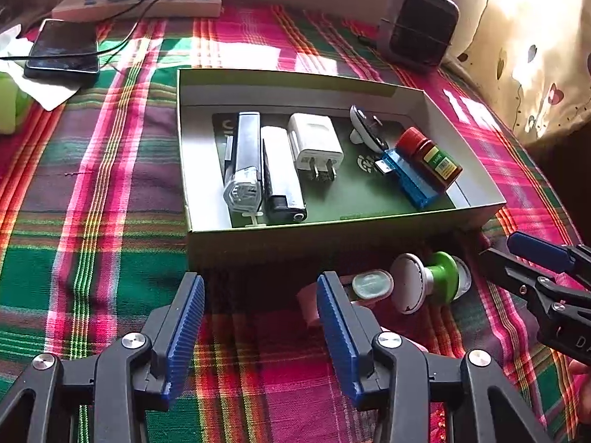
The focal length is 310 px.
A robot reported the blue USB adapter as the less distant object compared with the power strip. Was that report accurate?
Answer: yes
A cursor meant for the blue USB adapter was placed on the power strip by mistake. Which direction, as seen in this photo, corrects it: left or right?
Answer: right
Reading the picture downward from its upper edge, which comes last, the phone or the white charger?
Answer: the white charger
Tracing a straight line with your finger from the black stapler toward the blue USB adapter, do you move right or left?
Answer: right
In a frame centered on the phone with image x pointing right, is the x coordinate of the red-capped bottle located at (x=429, y=157) negative or positive?
Answer: positive
A tray lid slides in from the camera's right side. Which is hidden first: the black stapler or the power strip?
Answer: the black stapler
